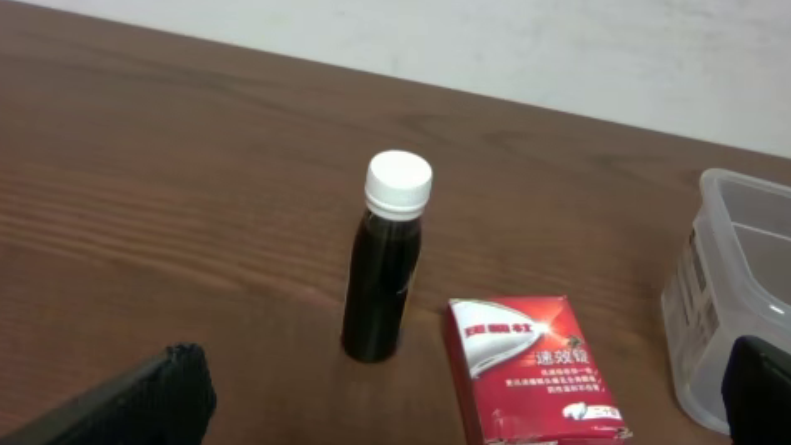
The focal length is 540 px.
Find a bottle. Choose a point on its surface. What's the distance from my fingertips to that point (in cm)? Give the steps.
Where the fingertips would meet: at (449, 367), depth ≈ 9.5 cm
Bottle: at (387, 249), depth ≈ 25.0 cm
Forward = object depth − fingertip depth = 25.0 − 9.5 = 15.5 cm
Right of the fingertips ≈ -3.0 cm
Down from the fingertips ≈ 0.0 cm
Distance = √(forward² + right² + down²) = √(15.5² + (-3.0)² + 0.0²) = 15.8 cm
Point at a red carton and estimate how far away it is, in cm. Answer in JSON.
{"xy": [542, 417], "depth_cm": 24.4}
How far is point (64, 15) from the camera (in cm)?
55.8
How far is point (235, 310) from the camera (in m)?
0.302
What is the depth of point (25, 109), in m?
0.414
